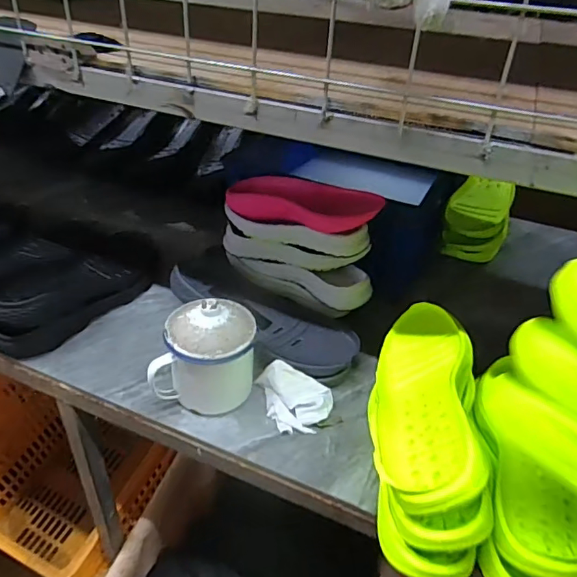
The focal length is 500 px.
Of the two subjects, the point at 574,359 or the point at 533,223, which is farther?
the point at 533,223

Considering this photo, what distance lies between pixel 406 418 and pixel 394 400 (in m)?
0.033

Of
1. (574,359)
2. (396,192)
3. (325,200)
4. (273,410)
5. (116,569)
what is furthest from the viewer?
(116,569)

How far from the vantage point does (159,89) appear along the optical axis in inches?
19.15

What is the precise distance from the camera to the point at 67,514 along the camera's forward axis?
1.362 meters

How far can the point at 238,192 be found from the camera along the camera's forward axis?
0.760 meters

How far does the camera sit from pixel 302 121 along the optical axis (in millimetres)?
439

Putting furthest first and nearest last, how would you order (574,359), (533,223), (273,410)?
(533,223)
(273,410)
(574,359)

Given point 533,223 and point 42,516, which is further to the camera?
point 42,516

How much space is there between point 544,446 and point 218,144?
943 mm

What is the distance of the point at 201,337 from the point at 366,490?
0.790 ft

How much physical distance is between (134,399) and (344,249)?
33.8cm

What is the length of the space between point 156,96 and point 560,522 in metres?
0.545

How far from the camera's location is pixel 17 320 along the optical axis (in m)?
0.622

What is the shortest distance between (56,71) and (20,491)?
3.997 feet

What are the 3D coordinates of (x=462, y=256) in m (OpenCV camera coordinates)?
(0.310, -0.058, 0.886)

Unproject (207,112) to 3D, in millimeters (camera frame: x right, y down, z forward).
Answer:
(-78, -169, 474)

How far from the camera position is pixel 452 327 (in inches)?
23.10

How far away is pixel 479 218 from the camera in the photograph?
0.938 meters

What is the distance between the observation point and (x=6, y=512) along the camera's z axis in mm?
1315

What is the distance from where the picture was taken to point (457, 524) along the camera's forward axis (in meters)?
0.434

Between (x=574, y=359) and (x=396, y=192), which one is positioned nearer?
(x=574, y=359)

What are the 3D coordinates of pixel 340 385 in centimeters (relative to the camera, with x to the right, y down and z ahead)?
(6.8, 12.8, 66.3)
